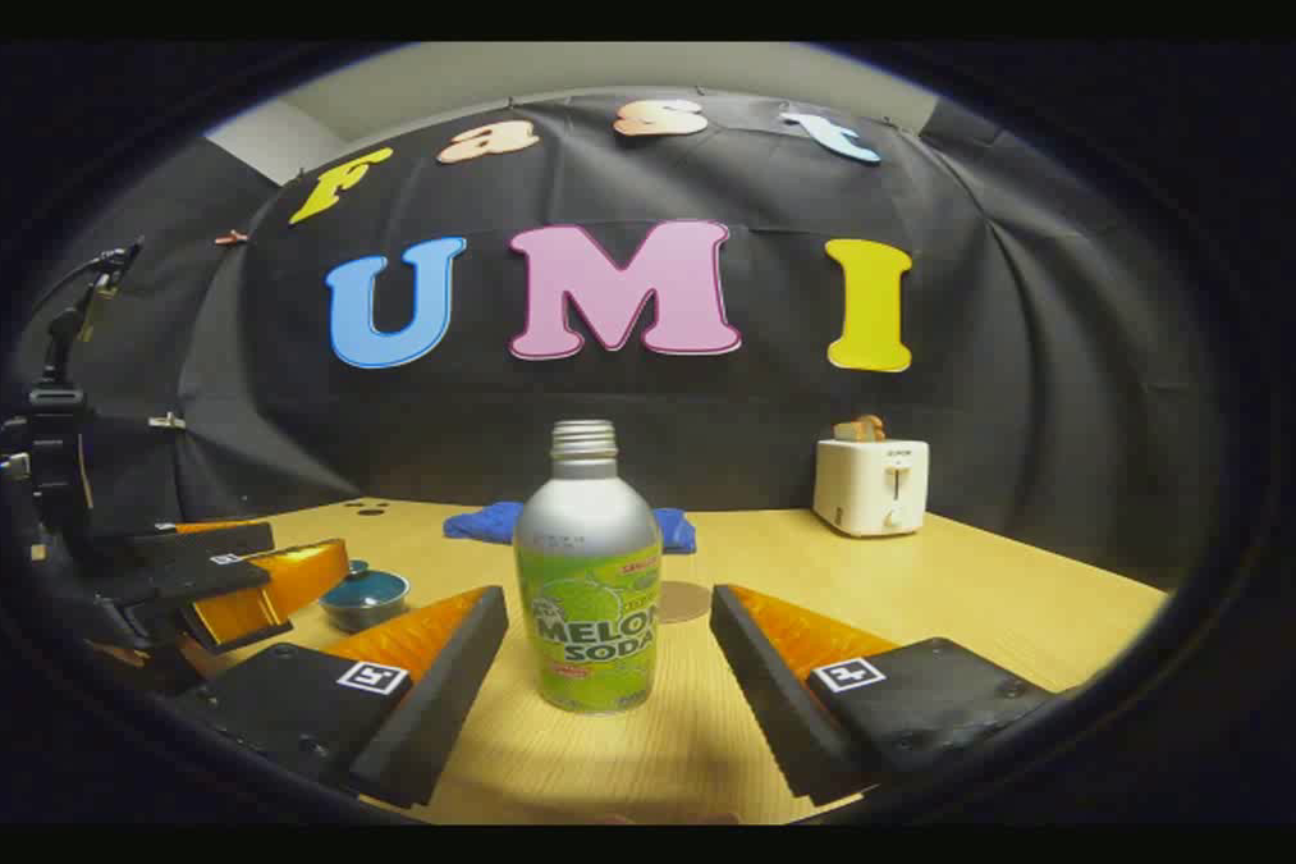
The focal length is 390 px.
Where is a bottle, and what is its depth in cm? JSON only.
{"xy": [585, 531], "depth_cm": 15.1}
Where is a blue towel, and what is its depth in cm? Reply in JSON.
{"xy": [488, 525], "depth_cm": 51.4}
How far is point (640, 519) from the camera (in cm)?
16.3
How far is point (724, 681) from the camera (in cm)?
19.7
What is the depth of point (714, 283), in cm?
52.4
